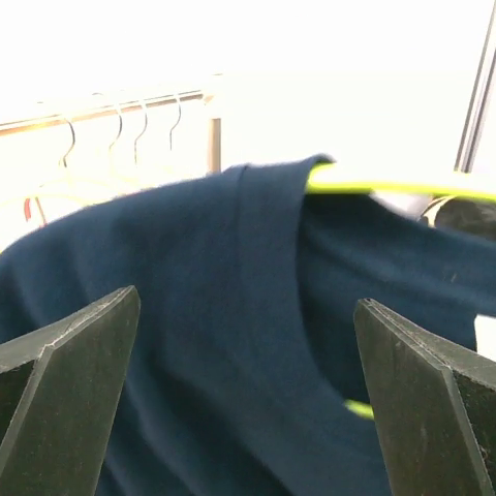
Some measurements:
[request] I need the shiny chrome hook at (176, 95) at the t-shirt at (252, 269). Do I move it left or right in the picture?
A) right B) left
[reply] A)
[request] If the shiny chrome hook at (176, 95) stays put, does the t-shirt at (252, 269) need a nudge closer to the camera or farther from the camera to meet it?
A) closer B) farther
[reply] B)
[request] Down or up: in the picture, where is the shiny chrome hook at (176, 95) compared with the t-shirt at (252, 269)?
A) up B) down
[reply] A)
